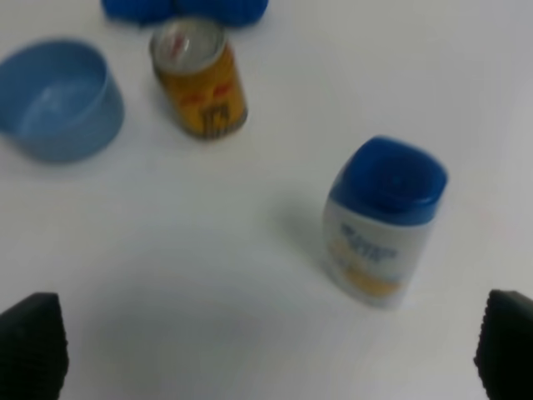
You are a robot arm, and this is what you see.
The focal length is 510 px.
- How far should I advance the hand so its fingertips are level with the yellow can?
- It's 294 millimetres.
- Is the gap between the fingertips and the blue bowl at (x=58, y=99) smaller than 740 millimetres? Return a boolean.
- True
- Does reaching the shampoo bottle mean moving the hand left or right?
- Right, judging by the image.
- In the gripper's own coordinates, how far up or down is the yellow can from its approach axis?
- Offset is 12 millimetres up.
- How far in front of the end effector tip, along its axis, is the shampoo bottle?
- Approximately 116 millimetres.
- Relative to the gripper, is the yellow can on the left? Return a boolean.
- True
